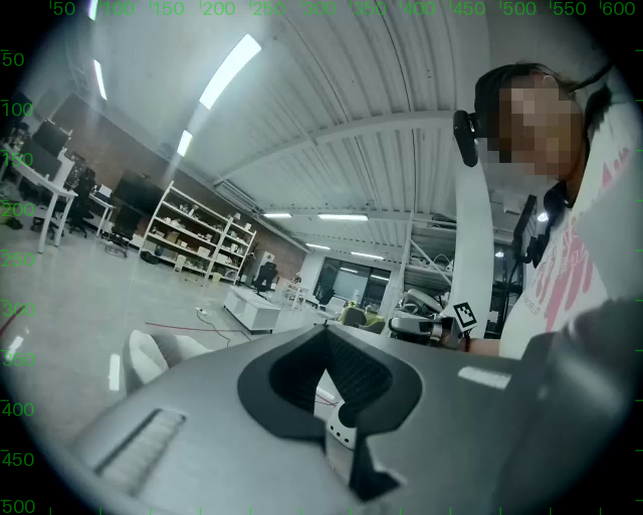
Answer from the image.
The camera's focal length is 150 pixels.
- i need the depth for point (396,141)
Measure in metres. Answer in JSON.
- {"answer_m": 1.51}
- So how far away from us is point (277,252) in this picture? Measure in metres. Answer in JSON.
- {"answer_m": 6.35}
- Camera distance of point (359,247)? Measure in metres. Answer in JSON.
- {"answer_m": 5.20}
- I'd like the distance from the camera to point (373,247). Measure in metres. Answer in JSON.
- {"answer_m": 4.92}
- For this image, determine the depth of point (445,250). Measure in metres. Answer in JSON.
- {"answer_m": 1.54}
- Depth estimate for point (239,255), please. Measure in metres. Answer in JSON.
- {"answer_m": 4.59}
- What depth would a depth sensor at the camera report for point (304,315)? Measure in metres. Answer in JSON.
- {"answer_m": 4.30}
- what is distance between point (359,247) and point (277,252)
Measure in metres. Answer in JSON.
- {"answer_m": 3.45}
